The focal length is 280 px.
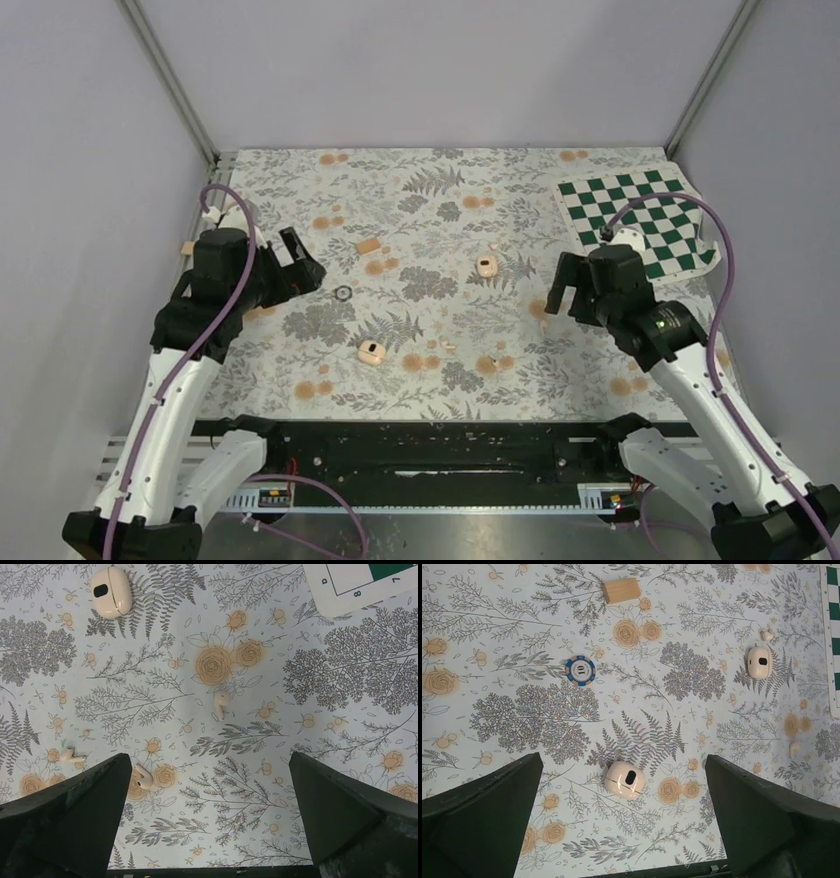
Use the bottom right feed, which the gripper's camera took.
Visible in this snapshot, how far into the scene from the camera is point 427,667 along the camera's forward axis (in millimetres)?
300

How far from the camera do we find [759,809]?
0.091 meters

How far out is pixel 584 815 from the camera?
1.205 feet

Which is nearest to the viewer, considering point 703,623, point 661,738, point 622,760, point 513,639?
point 513,639

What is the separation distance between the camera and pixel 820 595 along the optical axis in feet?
1.917

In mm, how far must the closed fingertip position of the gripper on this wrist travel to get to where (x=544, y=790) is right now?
233

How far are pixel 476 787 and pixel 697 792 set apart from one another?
0.395m

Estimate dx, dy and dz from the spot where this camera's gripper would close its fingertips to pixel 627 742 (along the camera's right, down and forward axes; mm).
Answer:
(0, 10, 247)

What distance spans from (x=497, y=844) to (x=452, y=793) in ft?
0.080

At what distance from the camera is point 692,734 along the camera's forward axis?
44.2 centimetres

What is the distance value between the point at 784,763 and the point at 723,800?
0.477 metres

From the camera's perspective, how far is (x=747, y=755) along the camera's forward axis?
48.9cm

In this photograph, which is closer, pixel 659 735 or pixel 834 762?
pixel 659 735

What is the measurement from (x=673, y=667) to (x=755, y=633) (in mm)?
191

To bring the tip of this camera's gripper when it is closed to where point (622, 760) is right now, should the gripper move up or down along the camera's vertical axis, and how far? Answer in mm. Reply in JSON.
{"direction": "down", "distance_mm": 36}

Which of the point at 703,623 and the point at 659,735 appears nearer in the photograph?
the point at 659,735

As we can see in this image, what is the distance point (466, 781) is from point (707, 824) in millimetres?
352

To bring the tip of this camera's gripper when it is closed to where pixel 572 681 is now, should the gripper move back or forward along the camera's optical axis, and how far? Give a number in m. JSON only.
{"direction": "forward", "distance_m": 0.217}

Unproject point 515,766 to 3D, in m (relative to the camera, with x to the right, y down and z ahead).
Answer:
(-0.049, 0.019, 0.119)

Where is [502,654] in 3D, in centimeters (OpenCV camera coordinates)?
(-15.3, -7.9, 33.2)

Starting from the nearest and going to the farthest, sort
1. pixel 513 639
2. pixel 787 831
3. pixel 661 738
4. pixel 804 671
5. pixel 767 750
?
1. pixel 787 831
2. pixel 513 639
3. pixel 661 738
4. pixel 767 750
5. pixel 804 671

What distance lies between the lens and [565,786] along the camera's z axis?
0.359 metres

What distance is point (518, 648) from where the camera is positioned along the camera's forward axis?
339 mm

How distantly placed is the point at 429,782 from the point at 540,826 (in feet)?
0.438

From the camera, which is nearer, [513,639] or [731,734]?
[513,639]

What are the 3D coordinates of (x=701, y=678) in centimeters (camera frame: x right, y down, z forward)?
(11.3, -6.9, 45.3)

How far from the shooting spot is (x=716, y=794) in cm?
13.4
